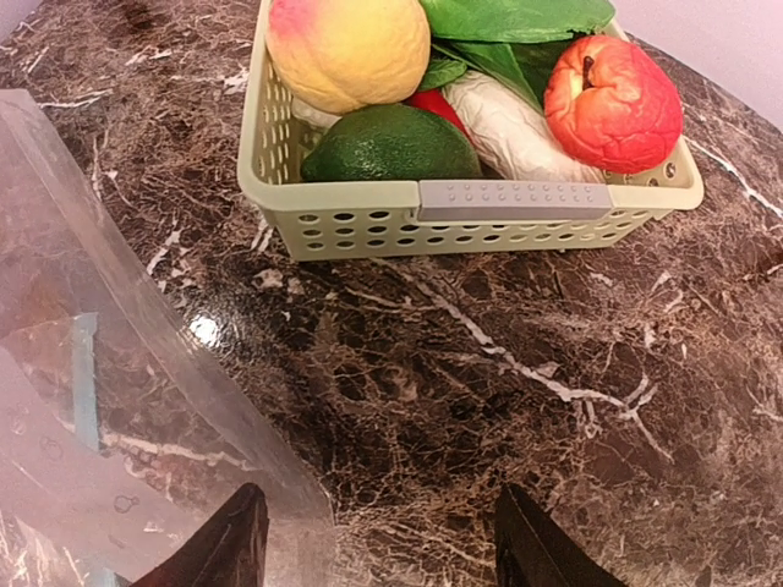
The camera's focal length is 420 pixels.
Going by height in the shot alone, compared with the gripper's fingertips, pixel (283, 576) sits lower.
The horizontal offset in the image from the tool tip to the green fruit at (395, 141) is 0.2 inches to the right.
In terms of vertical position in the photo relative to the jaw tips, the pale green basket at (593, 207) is further up.
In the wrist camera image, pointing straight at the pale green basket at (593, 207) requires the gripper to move up.
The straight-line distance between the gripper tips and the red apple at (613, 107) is 6.6 inches.
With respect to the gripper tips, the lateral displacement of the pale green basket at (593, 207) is 3.2 inches to the right.
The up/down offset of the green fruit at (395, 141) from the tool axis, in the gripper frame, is 2.9 inches up.
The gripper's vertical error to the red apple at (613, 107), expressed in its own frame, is 3.8 inches up.
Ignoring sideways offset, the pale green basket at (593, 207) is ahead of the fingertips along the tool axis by 3.3 inches.
